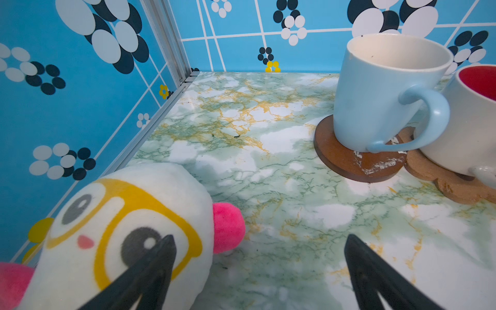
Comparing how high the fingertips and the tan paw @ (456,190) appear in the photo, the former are lower.
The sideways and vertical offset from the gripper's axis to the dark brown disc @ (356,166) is 4.8 inches to the right and 1.1 inches down.
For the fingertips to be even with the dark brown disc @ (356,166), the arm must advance 4.5 inches.
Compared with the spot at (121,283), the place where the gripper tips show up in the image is higher.
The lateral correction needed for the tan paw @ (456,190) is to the right.
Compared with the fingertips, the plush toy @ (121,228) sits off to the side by 3.2 inches to the left.
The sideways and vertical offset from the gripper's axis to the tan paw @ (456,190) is 8.6 inches to the right and 1.6 inches down.
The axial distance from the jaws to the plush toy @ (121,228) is 0.4 inches.
